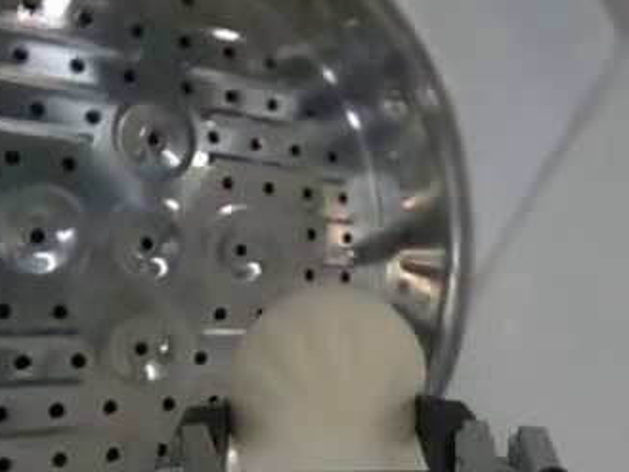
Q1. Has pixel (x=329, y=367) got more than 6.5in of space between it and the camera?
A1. Yes.

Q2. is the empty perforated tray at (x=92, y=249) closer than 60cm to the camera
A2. Yes.

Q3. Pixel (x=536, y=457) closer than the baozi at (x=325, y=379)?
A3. Yes.

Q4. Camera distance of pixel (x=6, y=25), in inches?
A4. Pixel (x=6, y=25) sits about 11.0in away.

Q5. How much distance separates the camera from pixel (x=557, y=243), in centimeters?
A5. About 59.6cm from the camera.

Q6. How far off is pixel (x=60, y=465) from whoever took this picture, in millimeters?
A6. Around 288mm.

